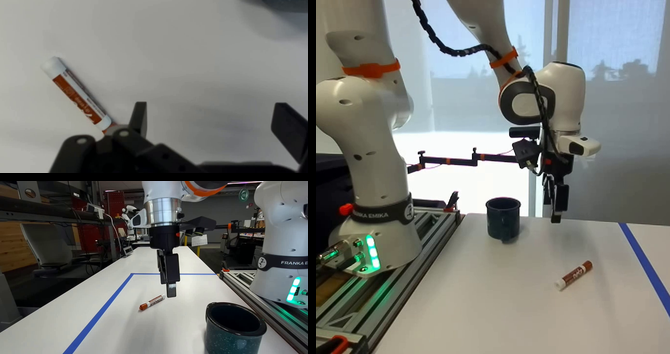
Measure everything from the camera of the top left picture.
Question: Tell me how far into the scene the spot at x=155, y=80 sits, measured from the camera. Measure in cm.
Answer: 26.2 cm

Question: Is the marker at x=78, y=94 more than 61 cm from where the picture was taken?
Answer: no

Question: What depth does the camera see the spot at x=115, y=10 at (cm)?
Answer: 23.7 cm

Question: The spot at x=45, y=146 — depth (cm)?
Answer: 28.3 cm

Question: If I drew a straight line from the spot at x=155, y=80 to the marker at x=78, y=94, how long would it be (cm)?
Answer: 8.4 cm

Question: Work out how far the spot at x=22, y=150 is from the camera's viewpoint. Measure in cm.
Answer: 28.3 cm

Question: From this vantage point, how far off is the spot at x=49, y=59 (cm)?
Answer: 24.9 cm

